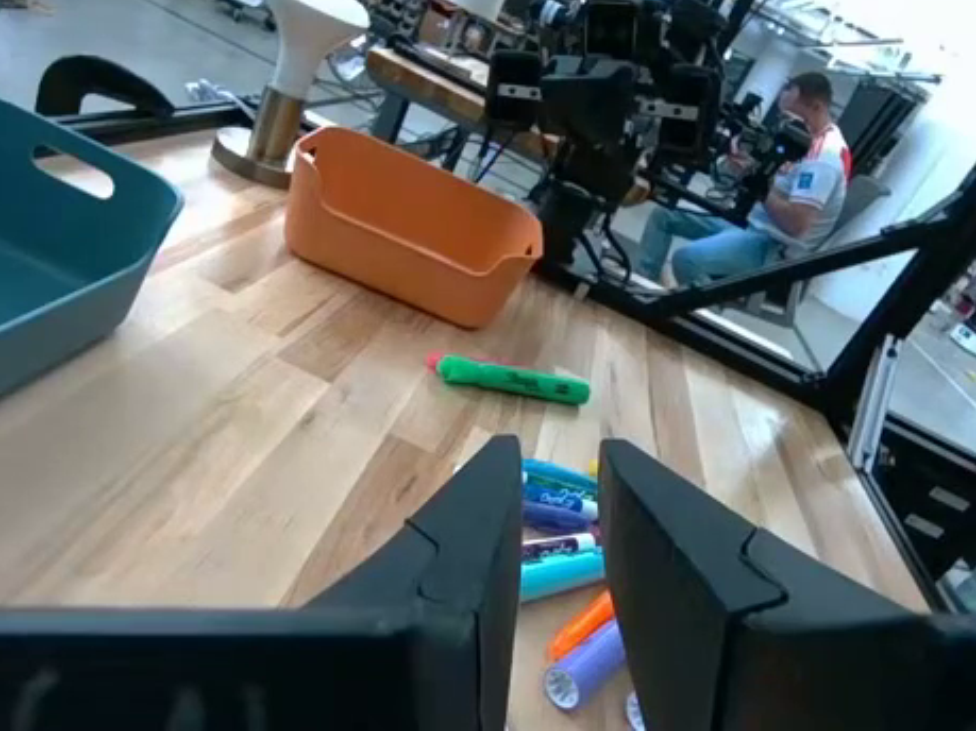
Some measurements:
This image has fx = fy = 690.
(1) Ignoring left-right and up-down, how far ahead of the fingers along the gripper's axis is the blue marker at (562, 572), in cm? Roughly is fine.
Solution: 19
(2) For the blue marker at (562, 572), give the up-or-down offset from the gripper's boresight in the wrist image. (in cm) Roughly is fine.
Solution: 17 down
